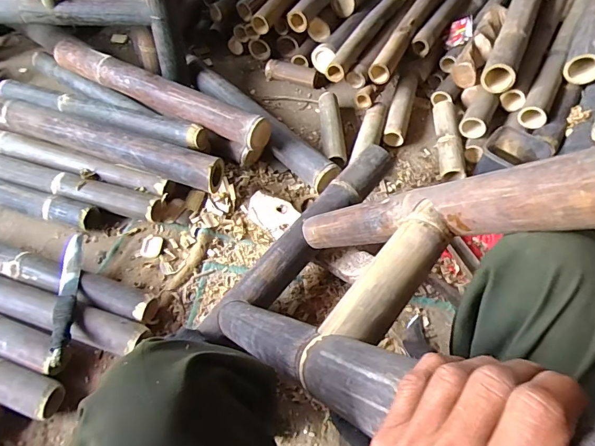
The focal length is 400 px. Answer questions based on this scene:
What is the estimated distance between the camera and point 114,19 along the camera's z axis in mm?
932

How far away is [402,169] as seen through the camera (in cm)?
98.7

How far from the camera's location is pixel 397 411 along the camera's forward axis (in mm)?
232

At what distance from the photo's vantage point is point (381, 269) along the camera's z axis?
16.32 inches

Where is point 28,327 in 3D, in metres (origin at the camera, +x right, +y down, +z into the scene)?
(-0.483, 0.188, 0.688)

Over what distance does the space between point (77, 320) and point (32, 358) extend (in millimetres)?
95

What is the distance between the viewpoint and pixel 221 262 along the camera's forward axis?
0.822m

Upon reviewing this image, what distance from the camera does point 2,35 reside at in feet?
3.999

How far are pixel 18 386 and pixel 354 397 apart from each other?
56.0 cm

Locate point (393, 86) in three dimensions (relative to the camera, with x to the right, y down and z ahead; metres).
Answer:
(0.262, -0.378, 1.143)

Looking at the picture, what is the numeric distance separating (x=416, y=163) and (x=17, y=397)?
92.8 centimetres

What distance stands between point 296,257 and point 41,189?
57.8 cm

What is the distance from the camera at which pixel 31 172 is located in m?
0.873

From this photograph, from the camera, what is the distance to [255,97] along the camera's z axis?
3.709 feet

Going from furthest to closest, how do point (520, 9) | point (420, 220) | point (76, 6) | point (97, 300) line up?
point (520, 9)
point (76, 6)
point (97, 300)
point (420, 220)

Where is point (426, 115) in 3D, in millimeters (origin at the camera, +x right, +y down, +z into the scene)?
(337, -285, 1094)

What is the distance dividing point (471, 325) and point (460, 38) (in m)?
0.974

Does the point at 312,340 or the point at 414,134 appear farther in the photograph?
the point at 414,134

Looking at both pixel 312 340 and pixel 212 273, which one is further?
pixel 212 273

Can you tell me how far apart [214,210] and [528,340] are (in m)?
0.666

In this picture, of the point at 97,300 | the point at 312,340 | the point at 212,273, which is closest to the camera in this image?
the point at 312,340

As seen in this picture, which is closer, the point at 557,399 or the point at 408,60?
the point at 557,399

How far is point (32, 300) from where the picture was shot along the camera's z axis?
2.334 ft
